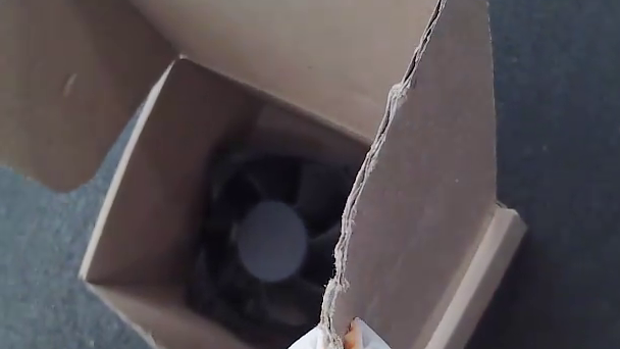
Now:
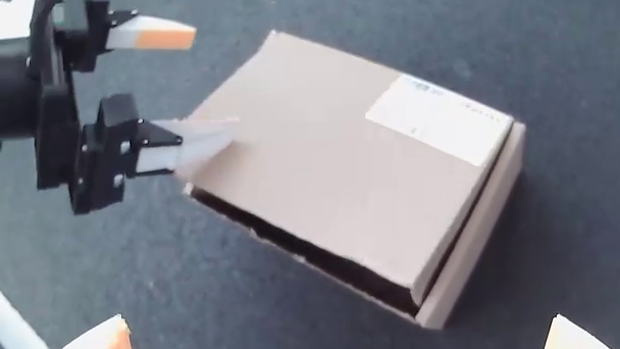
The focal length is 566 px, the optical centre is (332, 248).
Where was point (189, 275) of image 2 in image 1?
[127, 339]
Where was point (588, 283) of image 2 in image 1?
out of view
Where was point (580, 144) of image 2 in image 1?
[612, 190]
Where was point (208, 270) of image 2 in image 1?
hidden
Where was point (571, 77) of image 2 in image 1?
[603, 89]
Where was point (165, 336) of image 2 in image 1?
out of view
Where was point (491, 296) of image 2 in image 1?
out of view
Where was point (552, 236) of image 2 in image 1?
[563, 323]
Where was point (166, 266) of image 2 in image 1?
[105, 326]
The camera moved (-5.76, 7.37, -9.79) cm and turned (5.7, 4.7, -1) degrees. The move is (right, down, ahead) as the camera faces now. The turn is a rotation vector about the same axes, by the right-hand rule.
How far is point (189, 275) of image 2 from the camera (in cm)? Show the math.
In image 1: (127, 339)
Lens distortion: too large to triangulate
Depth ≈ 43.8 cm
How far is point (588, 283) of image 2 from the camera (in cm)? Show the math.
In image 1: out of view, so can't triangulate
Depth ≈ 34.7 cm
